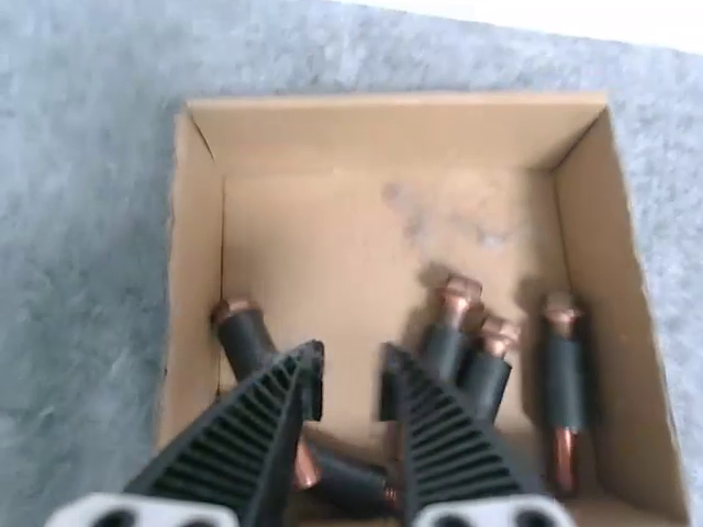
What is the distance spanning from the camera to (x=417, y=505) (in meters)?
0.08

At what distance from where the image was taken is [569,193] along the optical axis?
219 mm

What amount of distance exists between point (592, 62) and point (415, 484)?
24.3cm

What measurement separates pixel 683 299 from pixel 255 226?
0.629 ft

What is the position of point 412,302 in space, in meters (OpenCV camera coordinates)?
(0.021, 0.017, 0.212)

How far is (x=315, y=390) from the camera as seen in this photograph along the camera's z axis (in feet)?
0.37

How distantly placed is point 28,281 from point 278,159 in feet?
0.39

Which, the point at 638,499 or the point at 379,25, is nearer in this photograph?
the point at 638,499

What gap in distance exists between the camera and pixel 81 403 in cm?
19.9

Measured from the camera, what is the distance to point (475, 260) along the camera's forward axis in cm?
21.9

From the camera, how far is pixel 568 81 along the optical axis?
0.25m

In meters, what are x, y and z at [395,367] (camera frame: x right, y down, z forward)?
(0.008, 0.024, 0.115)

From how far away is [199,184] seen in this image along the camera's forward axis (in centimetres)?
19.4

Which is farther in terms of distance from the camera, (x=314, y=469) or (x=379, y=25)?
(x=379, y=25)

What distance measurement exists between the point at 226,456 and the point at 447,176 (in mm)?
176

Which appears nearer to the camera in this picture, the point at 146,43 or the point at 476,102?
the point at 476,102

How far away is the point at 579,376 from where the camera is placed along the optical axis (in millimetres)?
194

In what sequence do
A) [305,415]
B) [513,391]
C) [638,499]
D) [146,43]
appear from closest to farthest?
[305,415] → [638,499] → [513,391] → [146,43]

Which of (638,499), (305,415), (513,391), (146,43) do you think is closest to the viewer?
(305,415)

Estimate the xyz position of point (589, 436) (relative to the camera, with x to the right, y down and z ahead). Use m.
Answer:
(0.091, 0.070, 0.200)

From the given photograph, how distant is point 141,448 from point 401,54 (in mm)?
214

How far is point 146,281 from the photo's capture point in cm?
21.3

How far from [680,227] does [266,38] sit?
217mm
